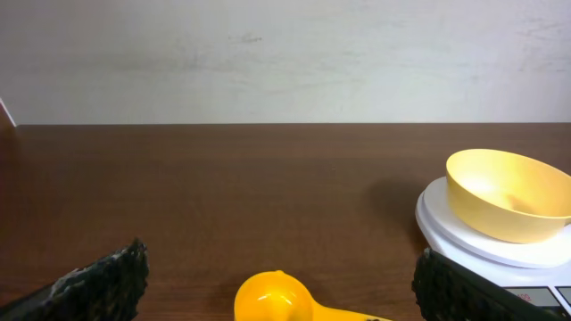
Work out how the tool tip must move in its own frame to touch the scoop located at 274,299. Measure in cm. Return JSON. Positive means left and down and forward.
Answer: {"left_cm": 0.9, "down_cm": 14.4, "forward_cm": 10.0}
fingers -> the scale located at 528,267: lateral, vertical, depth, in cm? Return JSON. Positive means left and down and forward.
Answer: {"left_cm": -22.7, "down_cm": 13.5, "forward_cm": 12.6}
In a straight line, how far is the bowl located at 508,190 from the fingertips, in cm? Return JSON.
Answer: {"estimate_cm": 35.2}
